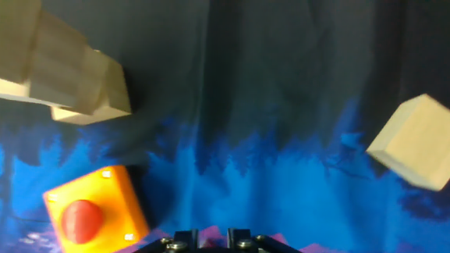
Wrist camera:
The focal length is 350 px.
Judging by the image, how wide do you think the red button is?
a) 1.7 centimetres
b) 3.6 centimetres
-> b) 3.6 centimetres
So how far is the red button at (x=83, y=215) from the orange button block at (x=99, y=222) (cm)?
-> 1.5 centimetres
